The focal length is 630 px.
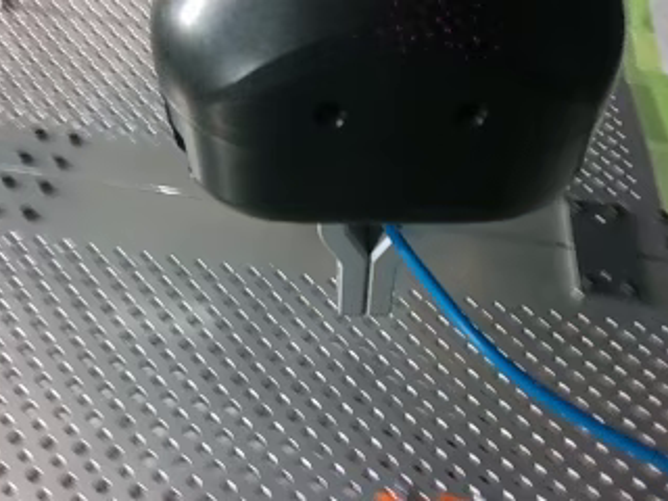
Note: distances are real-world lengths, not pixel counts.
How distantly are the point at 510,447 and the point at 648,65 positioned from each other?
48.5cm

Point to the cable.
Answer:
[537, 393]

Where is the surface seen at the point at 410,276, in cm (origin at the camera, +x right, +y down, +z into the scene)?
(5.7, 2.0, 47.3)

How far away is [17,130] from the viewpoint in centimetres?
54.4

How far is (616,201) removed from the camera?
0.542 metres

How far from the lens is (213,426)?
38.2 cm

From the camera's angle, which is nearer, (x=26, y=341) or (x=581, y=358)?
(x=26, y=341)

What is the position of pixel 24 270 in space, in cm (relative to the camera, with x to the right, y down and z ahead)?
(-22.0, 1.4, 44.7)

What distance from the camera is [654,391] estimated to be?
424 millimetres

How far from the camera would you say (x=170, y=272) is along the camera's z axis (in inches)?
17.95

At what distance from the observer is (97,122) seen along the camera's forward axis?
0.559 m

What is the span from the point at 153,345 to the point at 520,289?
26.6 cm

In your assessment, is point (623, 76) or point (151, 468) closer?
point (151, 468)

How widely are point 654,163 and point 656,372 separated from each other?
0.226 metres

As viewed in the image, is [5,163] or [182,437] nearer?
[182,437]

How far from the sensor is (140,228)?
482mm

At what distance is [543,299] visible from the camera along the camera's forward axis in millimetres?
467

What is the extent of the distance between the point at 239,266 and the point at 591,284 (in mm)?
260
